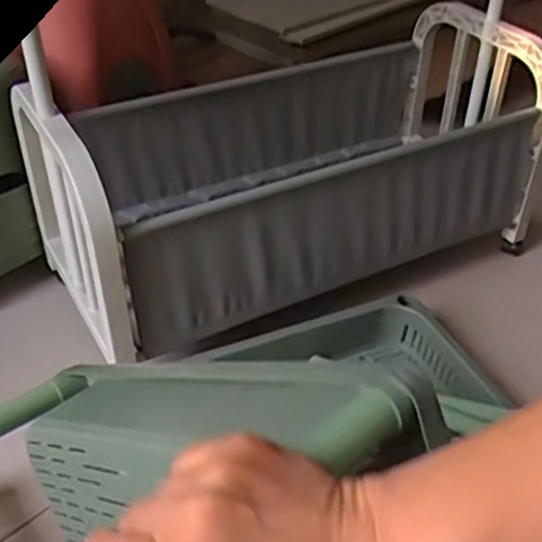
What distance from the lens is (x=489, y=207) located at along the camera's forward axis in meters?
1.230

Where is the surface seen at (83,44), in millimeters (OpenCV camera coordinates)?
(-300, -364, 1150)

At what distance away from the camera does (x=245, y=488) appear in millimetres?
277

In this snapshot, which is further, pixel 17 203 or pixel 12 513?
pixel 17 203

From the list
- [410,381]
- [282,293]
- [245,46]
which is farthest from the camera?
[245,46]

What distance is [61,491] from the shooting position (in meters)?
0.638

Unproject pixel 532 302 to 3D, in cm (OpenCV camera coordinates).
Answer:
(50.4, 6.1, 136.1)

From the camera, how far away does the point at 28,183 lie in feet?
3.705

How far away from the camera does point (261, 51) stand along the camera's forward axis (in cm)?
188.0

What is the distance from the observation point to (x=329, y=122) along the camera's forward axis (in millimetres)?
1331

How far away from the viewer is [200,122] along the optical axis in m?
1.194

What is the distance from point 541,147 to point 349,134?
0.363 metres

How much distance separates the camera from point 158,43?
1.254m

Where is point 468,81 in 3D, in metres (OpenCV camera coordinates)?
(0.358, -0.343, 1.285)

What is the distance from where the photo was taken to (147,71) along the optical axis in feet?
4.101

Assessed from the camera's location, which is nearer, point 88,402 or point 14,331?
point 88,402

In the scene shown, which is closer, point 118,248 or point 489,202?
point 118,248

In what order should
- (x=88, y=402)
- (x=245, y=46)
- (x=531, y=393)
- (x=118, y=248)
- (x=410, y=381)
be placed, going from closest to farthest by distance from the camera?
(x=410, y=381) → (x=88, y=402) → (x=118, y=248) → (x=531, y=393) → (x=245, y=46)

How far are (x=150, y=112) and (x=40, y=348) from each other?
0.461 metres

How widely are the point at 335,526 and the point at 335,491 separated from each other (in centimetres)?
1.8

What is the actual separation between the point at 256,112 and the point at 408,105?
35.3 centimetres

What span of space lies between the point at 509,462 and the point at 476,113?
1.125m

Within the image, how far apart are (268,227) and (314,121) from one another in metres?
0.426
